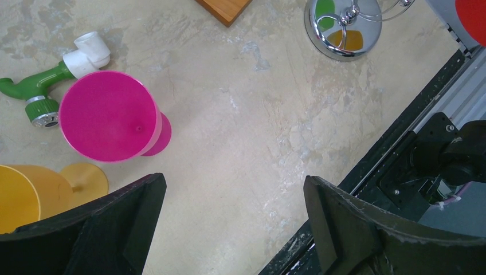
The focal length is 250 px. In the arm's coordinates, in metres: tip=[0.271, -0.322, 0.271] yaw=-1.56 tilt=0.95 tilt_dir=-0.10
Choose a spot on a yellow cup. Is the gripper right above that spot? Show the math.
Yellow cup: pixel (41, 192)
Going straight down, the gripper lands at: (214, 170)
Offset right in the image ≈ -0.157 m
Offset up in the image ≈ -0.016 m
Image right, in the arm's axes = (cos(yaw), sin(yaw)) = (cos(-1.56), sin(-1.56)) = (0.011, -1.000)
Image up, in the arm's axes = (-sin(yaw), cos(yaw)) = (1.000, 0.011)
Move = offset right × image right + offset up × image up = -0.157 × (0.011, -1.000) + (-0.016) × (1.000, 0.011) = (-0.018, 0.157) m
Target = tip + move = (0.271, -0.322) + (-0.018, 0.157) = (0.253, -0.165) m
Distance to move = √((-0.018)² + 0.157²) = 0.158 m
Lined up (within 0.02 m)? 0.158 ≥ 0.02, so no
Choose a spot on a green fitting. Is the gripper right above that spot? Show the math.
Green fitting: pixel (29, 91)
Going straight down, the gripper lands at: (214, 170)
Offset right in the image ≈ -0.254 m
Offset up in the image ≈ 0.105 m
Image right, in the arm's axes = (cos(yaw), sin(yaw)) = (cos(-1.56), sin(-1.56)) = (0.011, -1.000)
Image up, in the arm's axes = (-sin(yaw), cos(yaw)) = (1.000, 0.011)
Move = offset right × image right + offset up × image up = -0.254 × (0.011, -1.000) + 0.105 × (1.000, 0.011) = (0.102, 0.255) m
Target = tip + move = (0.271, -0.322) + (0.102, 0.255) = (0.373, -0.067) m
Distance to move = √(0.102² + 0.255²) = 0.275 m
Lined up (within 0.02 m)? 0.275 ≥ 0.02, so no
